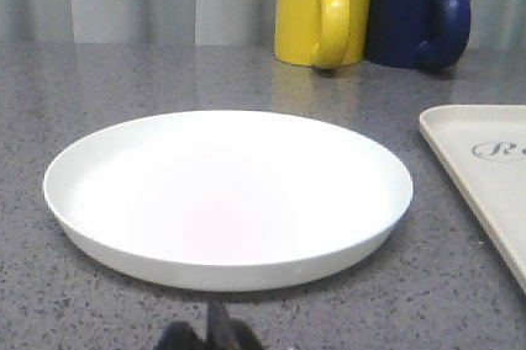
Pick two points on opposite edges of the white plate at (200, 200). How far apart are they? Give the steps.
Actual size ~ 17.0 cm
Opposite edges: (46, 200), (409, 200)
Apparent size = 409 - 46 = 363 px
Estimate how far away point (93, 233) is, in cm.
29.1
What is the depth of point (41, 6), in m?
0.70
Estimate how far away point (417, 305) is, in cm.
24.2
